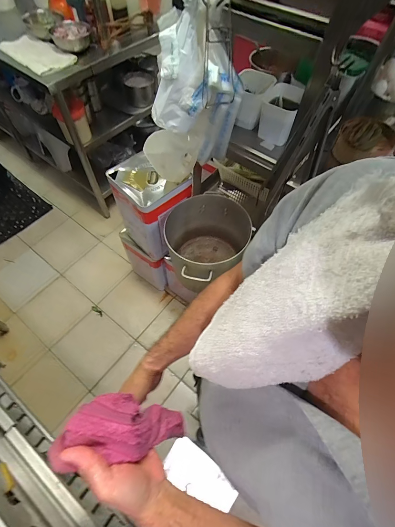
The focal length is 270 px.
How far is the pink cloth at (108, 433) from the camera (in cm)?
35.4
